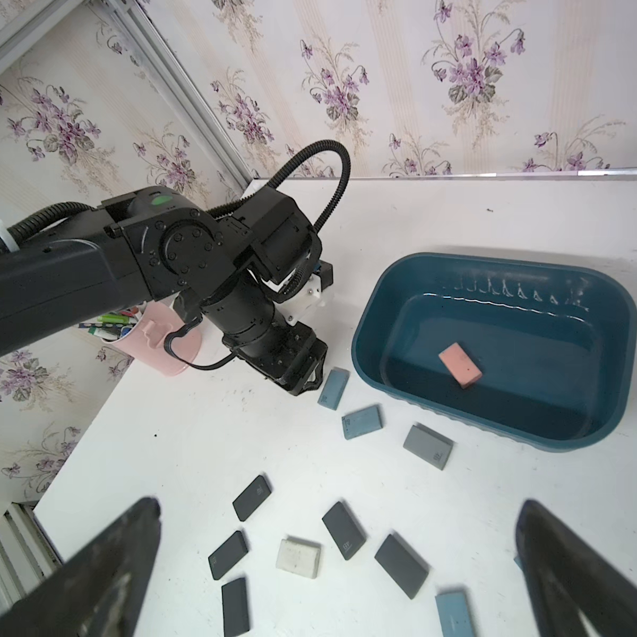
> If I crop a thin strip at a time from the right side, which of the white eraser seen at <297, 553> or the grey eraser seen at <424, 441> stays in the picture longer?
the white eraser
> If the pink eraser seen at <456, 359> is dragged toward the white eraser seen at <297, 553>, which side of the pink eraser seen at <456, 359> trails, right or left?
right
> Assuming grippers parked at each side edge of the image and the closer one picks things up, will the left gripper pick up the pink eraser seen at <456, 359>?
no
